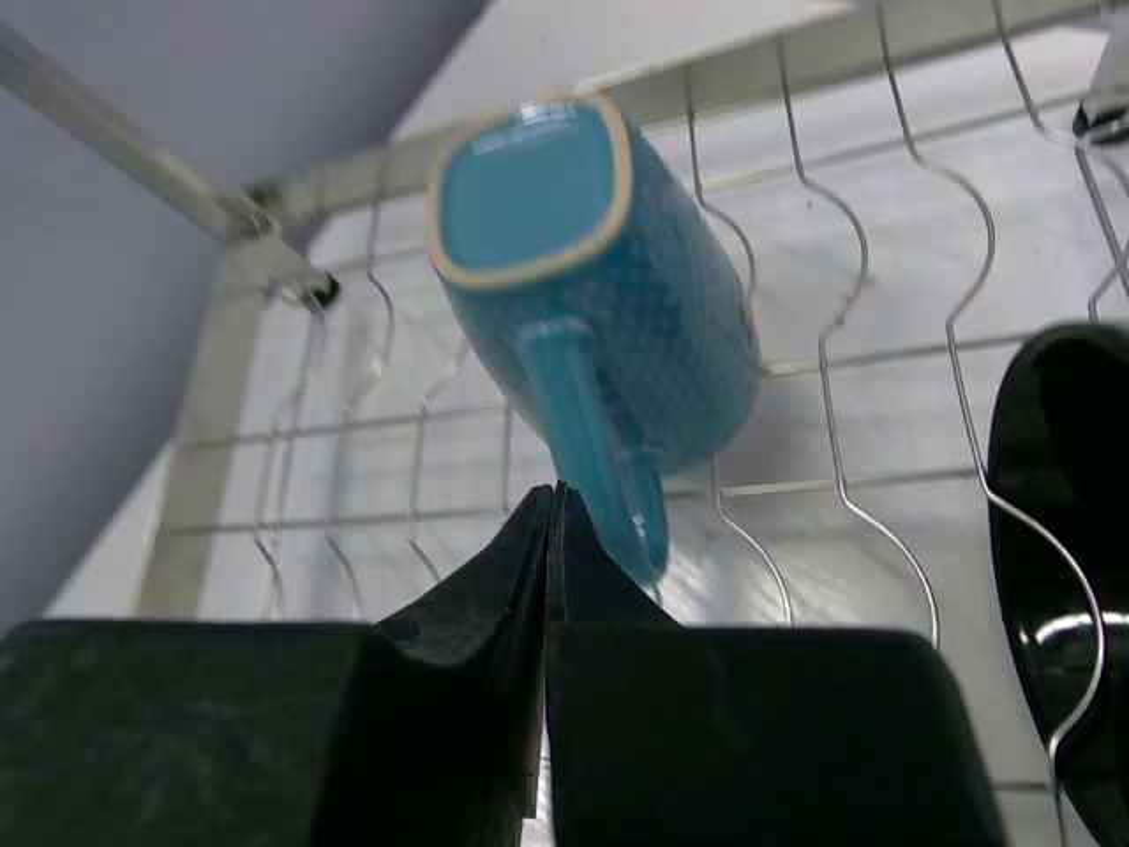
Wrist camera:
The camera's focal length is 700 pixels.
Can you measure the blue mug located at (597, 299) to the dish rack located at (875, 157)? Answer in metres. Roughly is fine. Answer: 0.22 m
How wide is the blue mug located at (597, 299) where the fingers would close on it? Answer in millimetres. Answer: 66 mm
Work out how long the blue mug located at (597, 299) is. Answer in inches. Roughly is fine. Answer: 4 in
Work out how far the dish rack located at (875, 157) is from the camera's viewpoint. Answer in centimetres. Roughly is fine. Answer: 30 cm
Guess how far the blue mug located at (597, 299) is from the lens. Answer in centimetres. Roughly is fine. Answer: 15 cm
